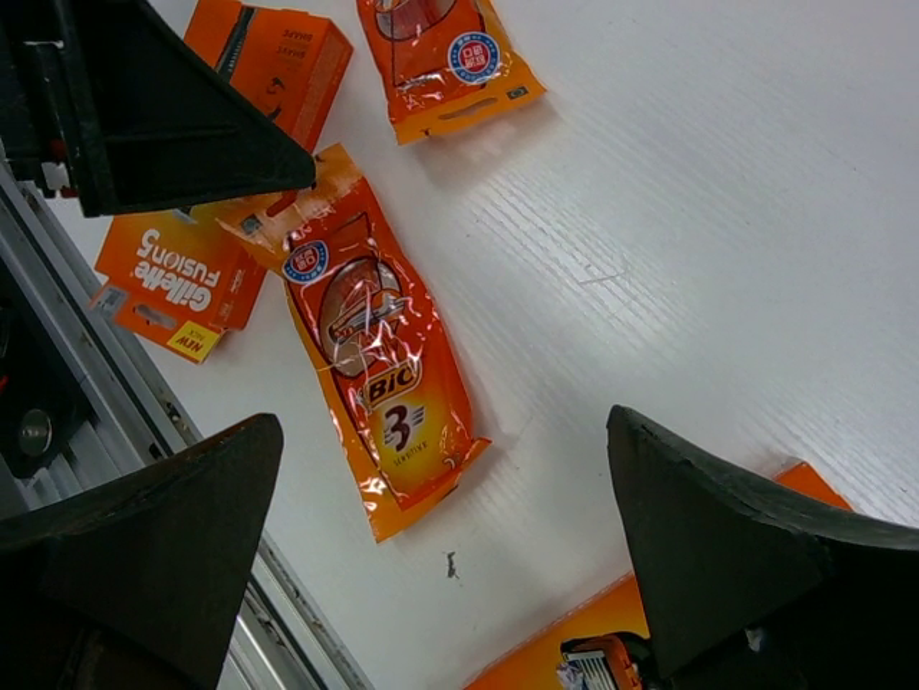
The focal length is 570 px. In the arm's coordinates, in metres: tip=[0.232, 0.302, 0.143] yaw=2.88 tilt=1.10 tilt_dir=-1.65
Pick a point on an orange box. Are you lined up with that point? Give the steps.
Orange box: pixel (183, 286)
Where the gripper would land if it went straight down: (539, 438)
Gap right in the picture ≈ -0.187 m
Gap up in the picture ≈ 0.083 m
Picture right, in the arm's axes = (cos(yaw), sin(yaw)) = (cos(2.88), sin(2.88)) = (-0.966, 0.259)
Picture up, in the arm's axes = (-sin(yaw), cos(yaw)) = (-0.259, -0.966)
Move = gap right × picture right + gap up × picture up = -0.187 × (-0.966, 0.259) + 0.083 × (-0.259, -0.966) = (0.159, -0.129) m
New position = tip + move = (0.232, 0.302) + (0.159, -0.129) = (0.391, 0.173) m
Distance to move = √(0.159² + (-0.129)²) = 0.205 m
Lined up (within 0.02 m)? 0.205 ≥ 0.02, so no
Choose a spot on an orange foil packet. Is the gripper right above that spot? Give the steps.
Orange foil packet: pixel (362, 308)
Where the gripper would land if it went straight down: (539, 438)
Gap right in the picture ≈ -0.079 m
Gap up in the picture ≈ 0.063 m
Picture right, in the arm's axes = (cos(yaw), sin(yaw)) = (cos(2.88), sin(2.88)) = (-0.966, 0.259)
Picture up, in the arm's axes = (-sin(yaw), cos(yaw)) = (-0.259, -0.966)
Move = gap right × picture right + gap up × picture up = -0.079 × (-0.966, 0.259) + 0.063 × (-0.259, -0.966) = (0.060, -0.081) m
New position = tip + move = (0.232, 0.302) + (0.060, -0.081) = (0.292, 0.221) m
Distance to move = √(0.060² + (-0.081)²) = 0.101 m
Lined up (within 0.02 m)? 0.101 ≥ 0.02, so no
